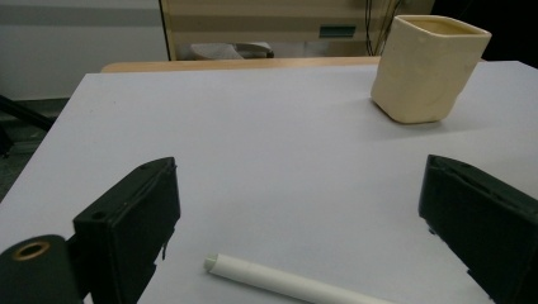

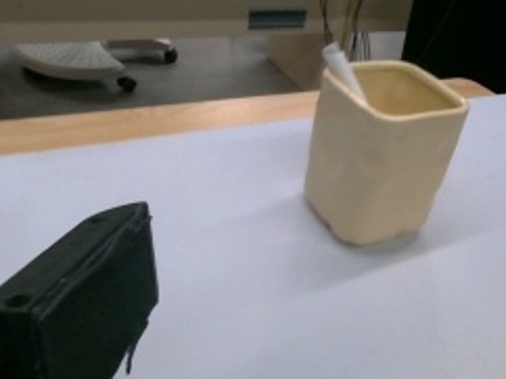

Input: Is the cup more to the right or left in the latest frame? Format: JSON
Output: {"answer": "right"}
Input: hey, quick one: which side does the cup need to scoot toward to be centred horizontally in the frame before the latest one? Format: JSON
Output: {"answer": "left"}
